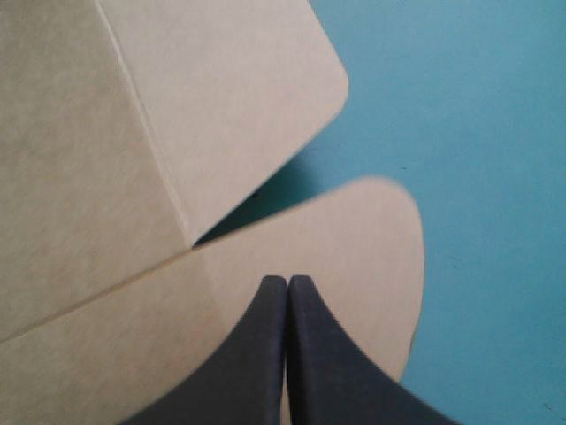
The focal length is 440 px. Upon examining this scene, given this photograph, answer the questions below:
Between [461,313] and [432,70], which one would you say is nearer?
[461,313]

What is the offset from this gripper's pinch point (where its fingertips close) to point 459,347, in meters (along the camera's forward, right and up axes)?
(0.097, 0.087, -0.045)

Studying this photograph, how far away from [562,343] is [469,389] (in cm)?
5.6

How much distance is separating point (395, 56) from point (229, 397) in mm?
284

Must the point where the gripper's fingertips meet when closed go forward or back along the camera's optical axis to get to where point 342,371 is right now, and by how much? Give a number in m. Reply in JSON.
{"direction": "back", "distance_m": 0.048}

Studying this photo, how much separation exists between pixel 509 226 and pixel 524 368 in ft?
0.249

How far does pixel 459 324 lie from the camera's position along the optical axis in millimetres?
224

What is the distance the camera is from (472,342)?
0.220 meters

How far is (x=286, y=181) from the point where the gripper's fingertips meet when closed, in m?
0.140

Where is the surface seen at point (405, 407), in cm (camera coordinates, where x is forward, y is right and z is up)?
(6.4, 1.8, -3.1)

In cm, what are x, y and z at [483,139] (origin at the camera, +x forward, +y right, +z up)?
(27.6, 12.6, 3.3)

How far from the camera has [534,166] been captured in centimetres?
26.8

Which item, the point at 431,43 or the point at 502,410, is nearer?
the point at 502,410

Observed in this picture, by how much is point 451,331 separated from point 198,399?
19.0 centimetres

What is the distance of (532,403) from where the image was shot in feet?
0.684

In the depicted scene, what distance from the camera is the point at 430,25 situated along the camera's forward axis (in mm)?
320

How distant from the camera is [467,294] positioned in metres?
0.231

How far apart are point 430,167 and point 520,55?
0.395 ft

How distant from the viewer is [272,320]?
0.302ft

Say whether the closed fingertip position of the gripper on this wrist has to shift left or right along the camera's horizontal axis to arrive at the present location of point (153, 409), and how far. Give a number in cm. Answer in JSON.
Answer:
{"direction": "left", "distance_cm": 1.9}

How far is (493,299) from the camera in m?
0.230

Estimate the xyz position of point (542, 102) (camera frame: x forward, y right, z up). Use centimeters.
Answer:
(29.1, 17.2, 5.9)

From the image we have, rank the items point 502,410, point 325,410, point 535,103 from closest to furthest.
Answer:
point 325,410 < point 502,410 < point 535,103

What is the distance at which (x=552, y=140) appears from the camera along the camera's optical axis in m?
0.277

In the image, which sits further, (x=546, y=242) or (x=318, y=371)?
(x=546, y=242)

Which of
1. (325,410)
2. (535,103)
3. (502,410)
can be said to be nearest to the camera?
(325,410)
